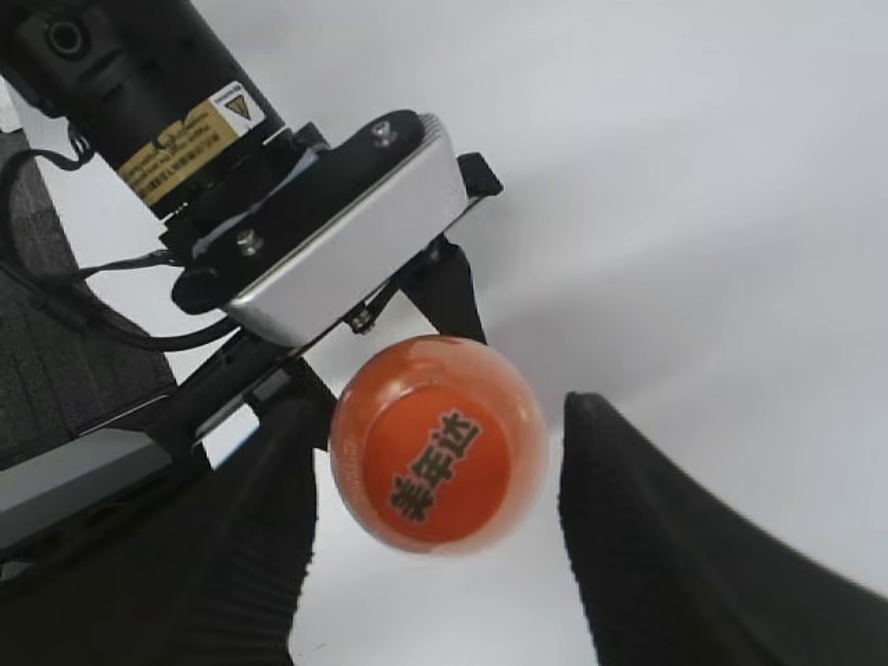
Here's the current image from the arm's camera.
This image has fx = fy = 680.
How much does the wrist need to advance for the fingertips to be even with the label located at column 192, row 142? 122 millimeters
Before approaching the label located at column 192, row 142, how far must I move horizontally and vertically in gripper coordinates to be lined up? Left 77 millimeters; up 31 millimeters
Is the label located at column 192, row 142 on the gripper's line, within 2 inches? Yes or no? No
